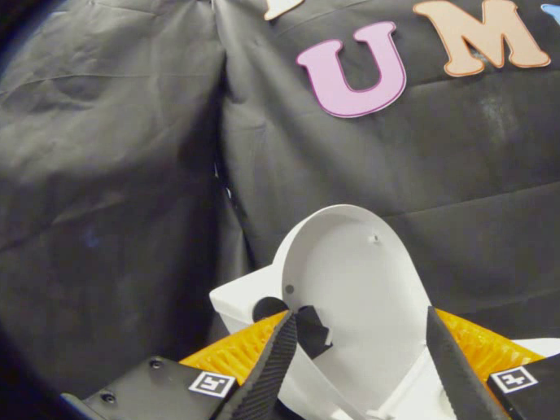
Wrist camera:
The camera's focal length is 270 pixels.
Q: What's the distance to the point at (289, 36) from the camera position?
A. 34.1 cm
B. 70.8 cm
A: B
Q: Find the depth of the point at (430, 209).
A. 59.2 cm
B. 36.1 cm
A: A
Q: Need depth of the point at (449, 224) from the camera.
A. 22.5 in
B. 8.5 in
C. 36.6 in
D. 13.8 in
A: A
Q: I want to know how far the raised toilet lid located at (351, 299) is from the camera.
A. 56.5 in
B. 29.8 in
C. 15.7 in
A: C
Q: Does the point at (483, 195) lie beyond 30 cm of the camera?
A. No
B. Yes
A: B
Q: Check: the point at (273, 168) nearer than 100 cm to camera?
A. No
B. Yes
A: B
